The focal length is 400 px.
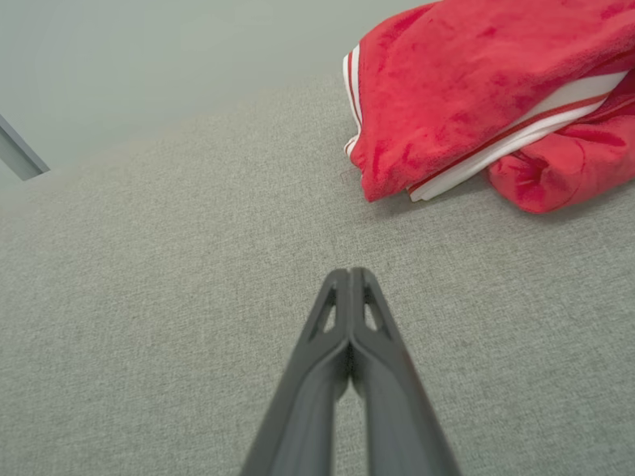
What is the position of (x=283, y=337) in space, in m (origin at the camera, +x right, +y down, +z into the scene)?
(-0.016, 0.047, 0.186)

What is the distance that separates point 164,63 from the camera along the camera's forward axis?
0.68m

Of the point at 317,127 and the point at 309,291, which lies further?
the point at 317,127

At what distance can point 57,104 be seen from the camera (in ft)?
2.36

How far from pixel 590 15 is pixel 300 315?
0.673 feet

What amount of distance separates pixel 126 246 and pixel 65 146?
64.2 cm

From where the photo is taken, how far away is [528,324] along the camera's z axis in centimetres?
15.4

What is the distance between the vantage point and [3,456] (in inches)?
7.90

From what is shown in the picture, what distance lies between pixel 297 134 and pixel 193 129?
124 mm

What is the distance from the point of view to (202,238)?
24.6 cm

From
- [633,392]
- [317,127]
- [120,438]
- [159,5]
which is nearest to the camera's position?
[633,392]

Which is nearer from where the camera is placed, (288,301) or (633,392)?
(633,392)

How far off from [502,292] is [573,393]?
4.5cm

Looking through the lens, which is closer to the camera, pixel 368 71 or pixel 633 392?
pixel 633 392

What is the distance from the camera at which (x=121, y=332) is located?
219mm

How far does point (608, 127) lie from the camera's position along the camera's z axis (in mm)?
172

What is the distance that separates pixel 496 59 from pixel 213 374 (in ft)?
0.65

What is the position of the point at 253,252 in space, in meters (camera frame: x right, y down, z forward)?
(-0.035, 0.008, 0.225)

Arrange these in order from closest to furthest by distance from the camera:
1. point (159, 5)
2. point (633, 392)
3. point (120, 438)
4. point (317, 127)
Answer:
1. point (633, 392)
2. point (120, 438)
3. point (317, 127)
4. point (159, 5)

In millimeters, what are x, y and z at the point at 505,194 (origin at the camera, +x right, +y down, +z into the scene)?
(91, -21, 188)

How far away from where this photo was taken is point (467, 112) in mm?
186

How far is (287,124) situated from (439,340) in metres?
0.21

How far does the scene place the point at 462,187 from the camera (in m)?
0.20
